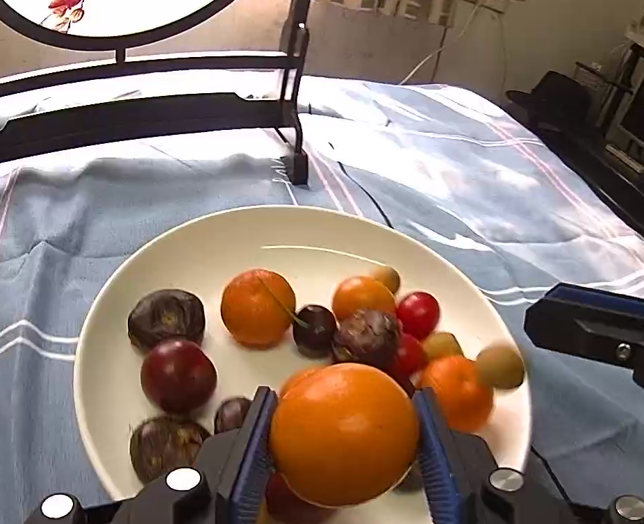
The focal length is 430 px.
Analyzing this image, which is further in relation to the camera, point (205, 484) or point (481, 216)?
point (481, 216)

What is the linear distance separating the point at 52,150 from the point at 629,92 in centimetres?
170.1

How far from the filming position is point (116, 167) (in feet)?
1.237

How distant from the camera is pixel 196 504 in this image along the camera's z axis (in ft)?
0.232

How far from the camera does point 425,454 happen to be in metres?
0.096

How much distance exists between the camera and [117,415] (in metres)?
0.187

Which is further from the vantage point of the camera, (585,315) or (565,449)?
(565,449)

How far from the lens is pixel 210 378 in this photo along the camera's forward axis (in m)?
0.200

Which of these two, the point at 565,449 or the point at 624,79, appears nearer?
the point at 565,449

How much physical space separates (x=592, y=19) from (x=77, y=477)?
1.765 metres

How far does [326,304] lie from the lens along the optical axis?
0.937ft

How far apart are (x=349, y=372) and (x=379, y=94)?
25.03 inches

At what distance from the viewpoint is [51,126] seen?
0.337 meters

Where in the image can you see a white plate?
(154, 283)

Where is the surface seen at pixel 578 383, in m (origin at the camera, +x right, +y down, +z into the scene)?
(0.183, 0.084, 0.256)

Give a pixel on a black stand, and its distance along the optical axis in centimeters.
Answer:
(126, 116), 36.9 centimeters

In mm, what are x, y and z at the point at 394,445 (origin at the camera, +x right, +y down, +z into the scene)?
(17, 44, 95)

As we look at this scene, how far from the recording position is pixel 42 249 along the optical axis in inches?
10.37

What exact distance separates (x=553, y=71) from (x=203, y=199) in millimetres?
1341
